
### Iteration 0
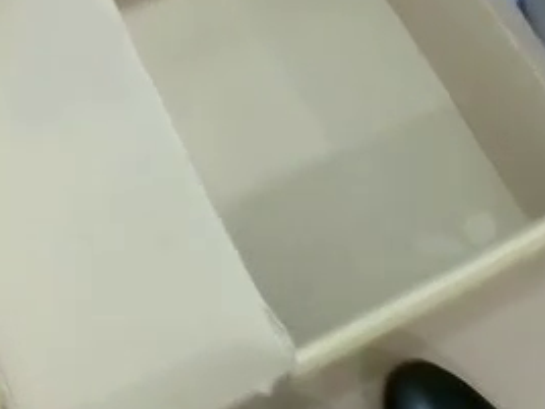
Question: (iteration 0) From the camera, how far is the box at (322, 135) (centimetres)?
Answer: 53.1


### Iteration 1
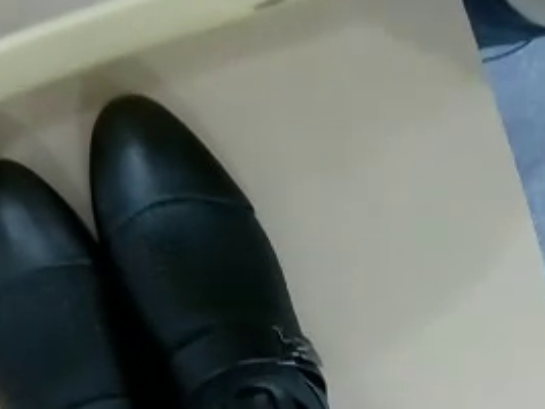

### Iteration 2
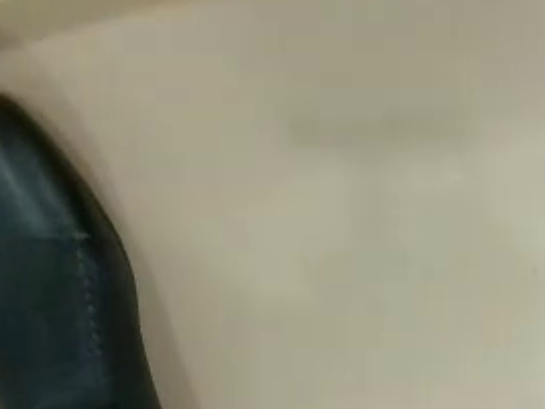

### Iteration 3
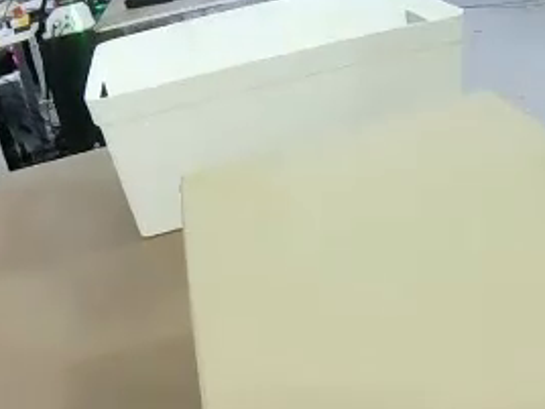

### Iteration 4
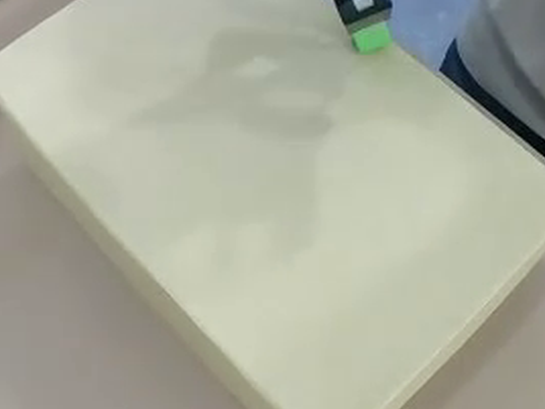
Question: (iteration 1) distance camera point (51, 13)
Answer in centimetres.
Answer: 41.5

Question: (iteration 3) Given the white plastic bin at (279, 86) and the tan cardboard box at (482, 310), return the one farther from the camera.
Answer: white plastic bin


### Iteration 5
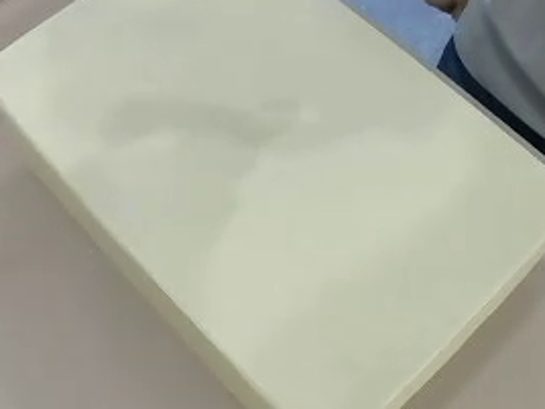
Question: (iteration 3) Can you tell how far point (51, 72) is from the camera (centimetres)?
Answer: 333.9

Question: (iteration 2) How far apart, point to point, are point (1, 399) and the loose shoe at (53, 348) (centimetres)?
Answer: 3.8

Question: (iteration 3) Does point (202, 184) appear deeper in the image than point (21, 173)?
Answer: No.

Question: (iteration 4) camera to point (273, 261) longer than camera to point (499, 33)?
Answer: No.

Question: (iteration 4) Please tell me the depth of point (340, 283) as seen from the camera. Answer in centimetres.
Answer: 39.4

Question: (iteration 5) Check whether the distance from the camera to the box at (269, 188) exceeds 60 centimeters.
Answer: No.

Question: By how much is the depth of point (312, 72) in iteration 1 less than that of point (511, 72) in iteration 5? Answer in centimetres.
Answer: 24.1

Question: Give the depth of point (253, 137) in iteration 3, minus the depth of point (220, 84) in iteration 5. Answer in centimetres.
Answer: 19.9

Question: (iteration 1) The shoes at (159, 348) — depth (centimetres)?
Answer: 35.4

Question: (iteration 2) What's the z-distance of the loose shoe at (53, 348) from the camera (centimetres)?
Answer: 28.5

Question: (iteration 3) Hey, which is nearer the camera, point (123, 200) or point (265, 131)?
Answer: point (265, 131)

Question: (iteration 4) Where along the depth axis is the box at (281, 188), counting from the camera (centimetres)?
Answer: 42.1

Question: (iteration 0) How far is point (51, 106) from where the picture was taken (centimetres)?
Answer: 44.5

